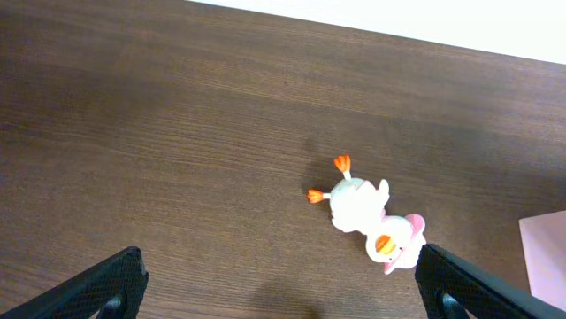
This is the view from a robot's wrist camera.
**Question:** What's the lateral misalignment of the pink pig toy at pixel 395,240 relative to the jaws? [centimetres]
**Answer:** 10.6 centimetres right

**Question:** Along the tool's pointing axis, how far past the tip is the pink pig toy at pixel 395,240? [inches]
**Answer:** 5.4 inches

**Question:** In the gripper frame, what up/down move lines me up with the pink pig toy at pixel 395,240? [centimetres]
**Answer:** 11.4 centimetres down

